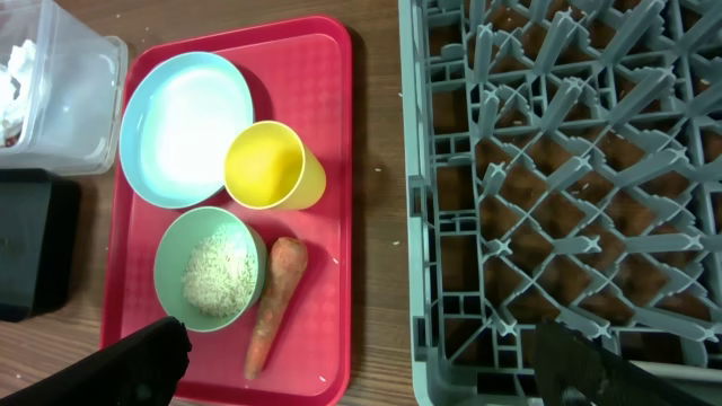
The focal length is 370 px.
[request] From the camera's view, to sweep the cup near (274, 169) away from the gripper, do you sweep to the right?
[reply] No
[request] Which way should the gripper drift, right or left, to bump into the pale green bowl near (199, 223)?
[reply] Left
